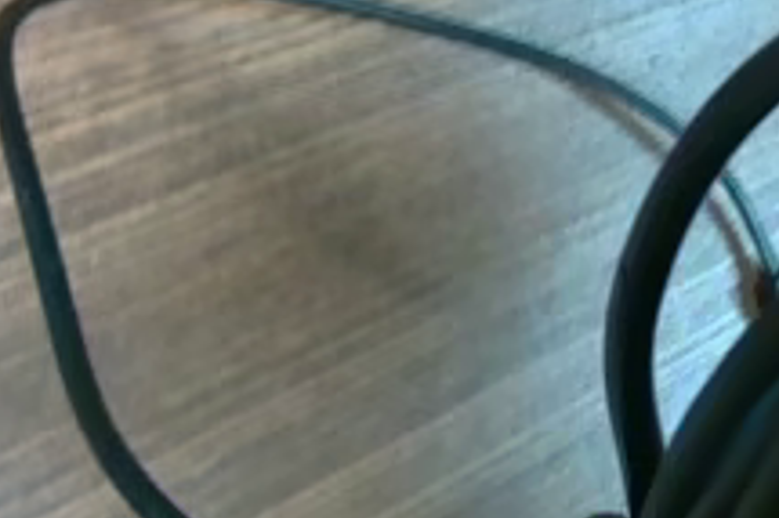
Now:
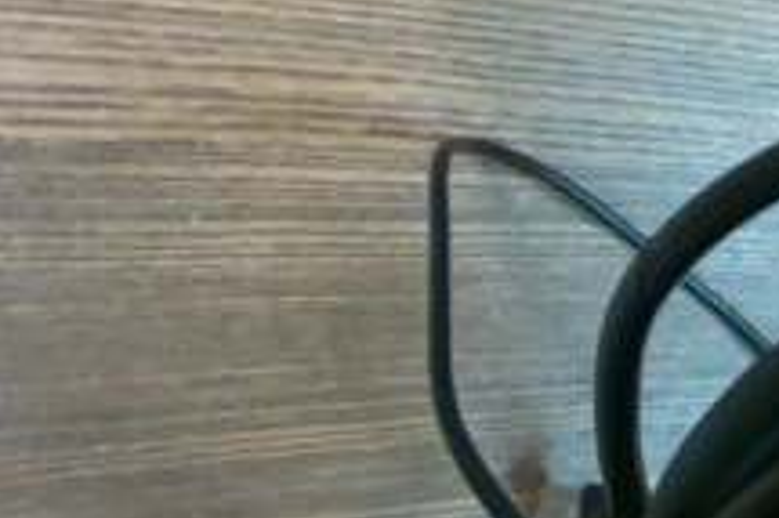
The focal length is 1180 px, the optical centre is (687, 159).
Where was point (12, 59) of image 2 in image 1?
out of view
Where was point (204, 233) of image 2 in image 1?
out of view
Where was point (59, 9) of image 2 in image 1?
out of view
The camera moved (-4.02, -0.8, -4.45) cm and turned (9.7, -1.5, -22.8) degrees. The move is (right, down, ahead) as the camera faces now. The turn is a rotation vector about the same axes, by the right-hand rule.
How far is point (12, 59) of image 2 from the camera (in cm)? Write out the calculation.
Same point in image 1: out of view, so can't triangulate
Estimated depth ≈ 21.2 cm
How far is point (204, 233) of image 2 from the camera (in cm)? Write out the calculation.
Same point in image 1: out of view, so can't triangulate
Estimated depth ≈ 23.3 cm
